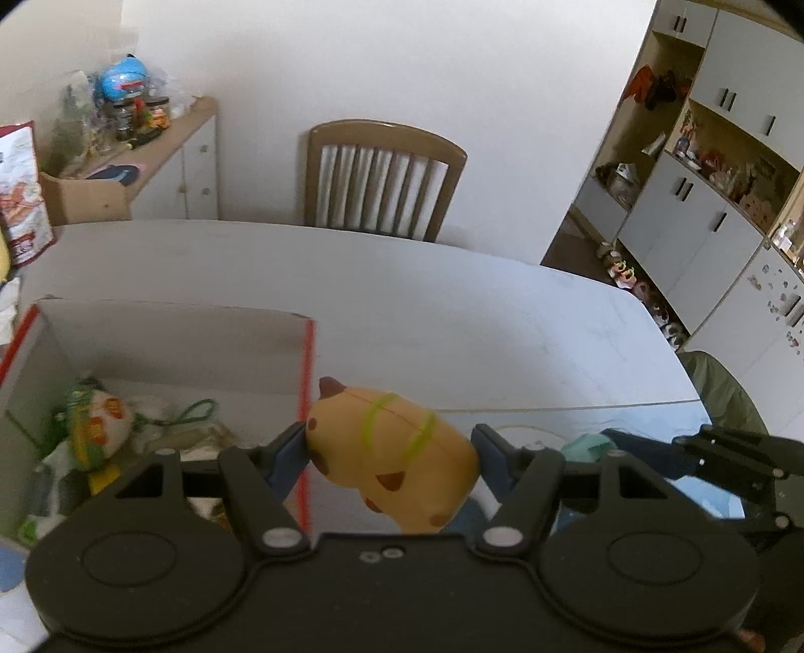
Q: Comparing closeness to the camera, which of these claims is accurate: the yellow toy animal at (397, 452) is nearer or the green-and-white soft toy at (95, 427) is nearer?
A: the yellow toy animal is nearer
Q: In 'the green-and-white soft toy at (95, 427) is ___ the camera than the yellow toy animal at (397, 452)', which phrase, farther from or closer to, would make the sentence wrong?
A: closer to
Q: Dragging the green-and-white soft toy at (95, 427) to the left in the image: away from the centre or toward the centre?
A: away from the centre
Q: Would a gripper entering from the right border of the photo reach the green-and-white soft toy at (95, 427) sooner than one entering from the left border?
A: no
